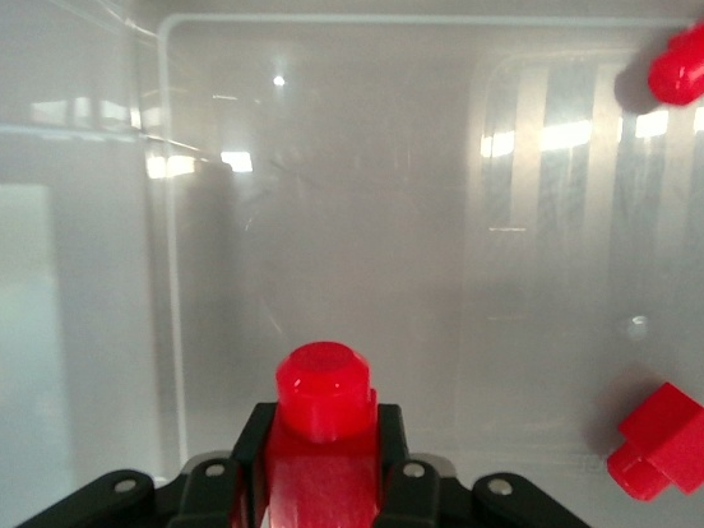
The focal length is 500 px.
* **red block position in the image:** (320, 463)
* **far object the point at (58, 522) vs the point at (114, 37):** the point at (114, 37)
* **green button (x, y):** green button not visible
